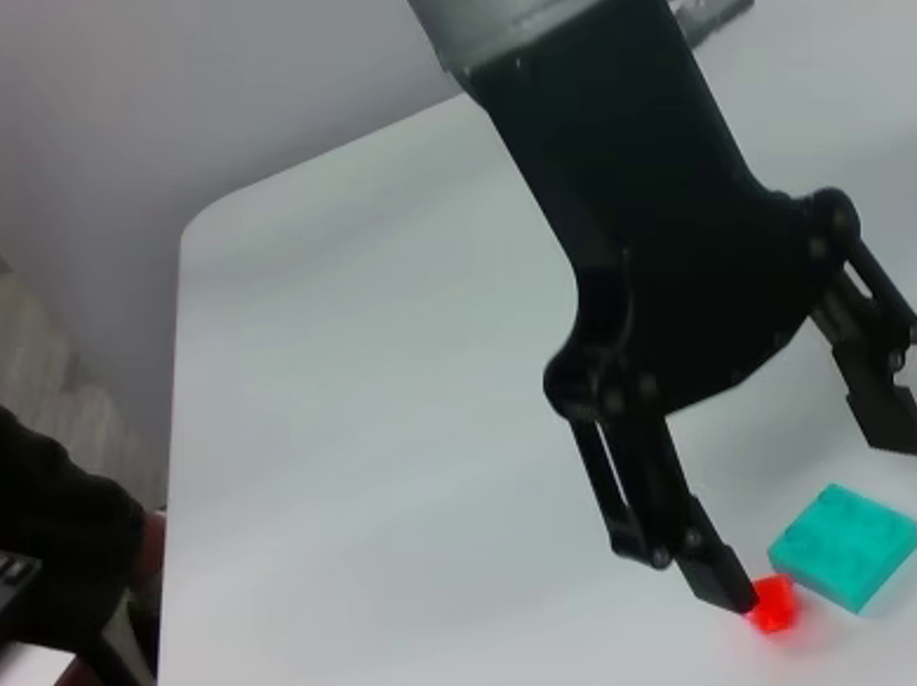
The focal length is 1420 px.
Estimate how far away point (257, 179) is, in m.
0.767
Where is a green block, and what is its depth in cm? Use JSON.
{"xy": [849, 543], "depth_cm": 40.9}
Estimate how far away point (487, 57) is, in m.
0.314
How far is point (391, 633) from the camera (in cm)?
46.2
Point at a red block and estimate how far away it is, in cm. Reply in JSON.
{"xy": [774, 614], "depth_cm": 40.2}
